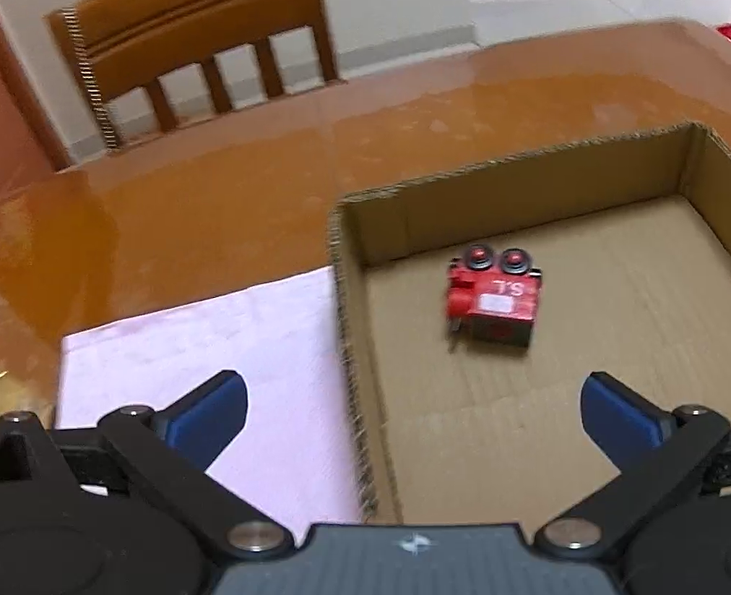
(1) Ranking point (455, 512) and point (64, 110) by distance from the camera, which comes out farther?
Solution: point (64, 110)
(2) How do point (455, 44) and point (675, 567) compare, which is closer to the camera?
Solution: point (675, 567)
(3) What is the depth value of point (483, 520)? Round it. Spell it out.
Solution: twenty-four centimetres
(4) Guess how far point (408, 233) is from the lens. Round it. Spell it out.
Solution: thirty-three centimetres
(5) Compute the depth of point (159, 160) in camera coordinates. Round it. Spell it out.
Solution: fifty centimetres
